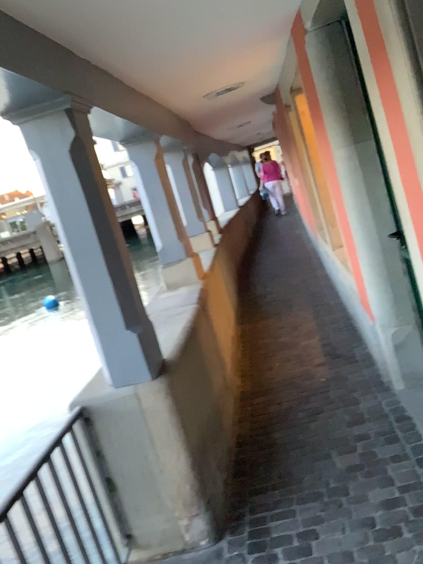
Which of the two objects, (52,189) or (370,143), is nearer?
(52,189)

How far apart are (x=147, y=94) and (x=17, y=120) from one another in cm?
192

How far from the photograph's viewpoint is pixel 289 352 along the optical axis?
461 cm

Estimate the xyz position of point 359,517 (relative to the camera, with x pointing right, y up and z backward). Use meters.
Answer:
(0.58, -0.92, -2.43)

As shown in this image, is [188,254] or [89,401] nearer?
[89,401]

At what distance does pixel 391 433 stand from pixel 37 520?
179 centimetres

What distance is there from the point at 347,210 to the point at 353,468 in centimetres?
140

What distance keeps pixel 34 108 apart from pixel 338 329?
3174 millimetres

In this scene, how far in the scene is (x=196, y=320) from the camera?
353 centimetres

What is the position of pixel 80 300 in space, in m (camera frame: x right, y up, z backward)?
(-0.53, -0.07, -2.49)

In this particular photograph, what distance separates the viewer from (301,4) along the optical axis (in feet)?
9.32

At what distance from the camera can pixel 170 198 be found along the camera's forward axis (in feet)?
15.0

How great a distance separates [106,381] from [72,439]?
0.99ft

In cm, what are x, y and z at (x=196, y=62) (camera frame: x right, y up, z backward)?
(-8, 122, -346)

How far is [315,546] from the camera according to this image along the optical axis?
2.33m

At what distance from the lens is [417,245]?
74.9 inches

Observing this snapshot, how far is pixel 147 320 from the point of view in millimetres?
2612

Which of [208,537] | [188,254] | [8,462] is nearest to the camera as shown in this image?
[8,462]

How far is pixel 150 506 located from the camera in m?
2.59

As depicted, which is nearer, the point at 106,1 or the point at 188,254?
the point at 106,1

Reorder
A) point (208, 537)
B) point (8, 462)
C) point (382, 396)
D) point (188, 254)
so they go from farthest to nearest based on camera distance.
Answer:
point (188, 254) → point (382, 396) → point (208, 537) → point (8, 462)

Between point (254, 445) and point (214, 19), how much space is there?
2114mm

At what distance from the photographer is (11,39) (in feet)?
5.70
